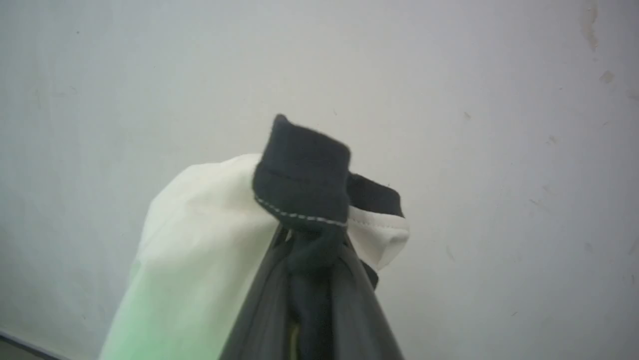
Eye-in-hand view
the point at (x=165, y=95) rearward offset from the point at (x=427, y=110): 7.5 centimeters.
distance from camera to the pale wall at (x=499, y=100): 33.3 centimeters.
